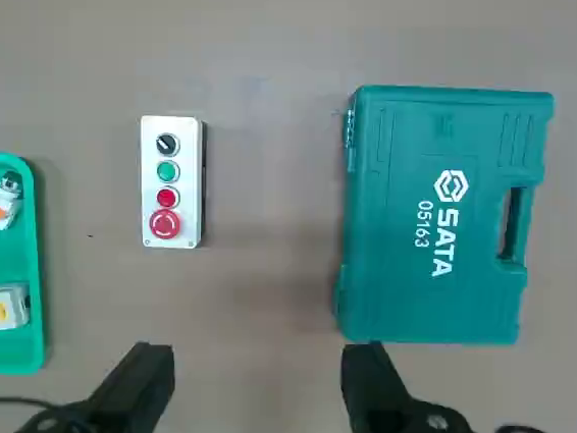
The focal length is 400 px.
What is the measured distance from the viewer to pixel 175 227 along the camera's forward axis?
0.50 metres

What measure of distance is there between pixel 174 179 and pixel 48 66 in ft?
0.83

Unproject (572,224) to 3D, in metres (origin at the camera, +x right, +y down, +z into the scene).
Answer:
(0.429, 0.012, 0.593)

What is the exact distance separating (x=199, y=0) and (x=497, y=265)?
54.0 cm

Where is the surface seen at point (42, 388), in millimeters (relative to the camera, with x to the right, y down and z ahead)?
(-400, 280, 625)

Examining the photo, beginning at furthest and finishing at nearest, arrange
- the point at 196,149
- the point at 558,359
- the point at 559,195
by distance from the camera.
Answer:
the point at 558,359 → the point at 559,195 → the point at 196,149

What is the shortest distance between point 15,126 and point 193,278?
1.090 feet

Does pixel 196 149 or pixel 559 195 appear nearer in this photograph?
pixel 196 149

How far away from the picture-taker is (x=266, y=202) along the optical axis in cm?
57.8

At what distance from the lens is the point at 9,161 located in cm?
53.8

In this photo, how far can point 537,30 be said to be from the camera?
1.798 ft

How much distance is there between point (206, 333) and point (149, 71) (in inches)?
15.57

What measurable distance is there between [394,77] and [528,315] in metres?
0.42

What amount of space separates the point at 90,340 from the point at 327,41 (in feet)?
1.89

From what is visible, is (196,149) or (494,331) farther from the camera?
(494,331)

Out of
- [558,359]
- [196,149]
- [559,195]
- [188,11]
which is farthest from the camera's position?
[558,359]

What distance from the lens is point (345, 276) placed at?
1.749 ft

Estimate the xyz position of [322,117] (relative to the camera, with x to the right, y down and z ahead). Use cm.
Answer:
(4.8, -13.9, 56.0)

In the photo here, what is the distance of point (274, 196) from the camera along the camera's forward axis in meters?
0.58

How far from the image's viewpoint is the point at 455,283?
53.5cm

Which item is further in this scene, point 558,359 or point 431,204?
point 558,359

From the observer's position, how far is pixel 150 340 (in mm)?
614

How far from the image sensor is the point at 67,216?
1.903 ft
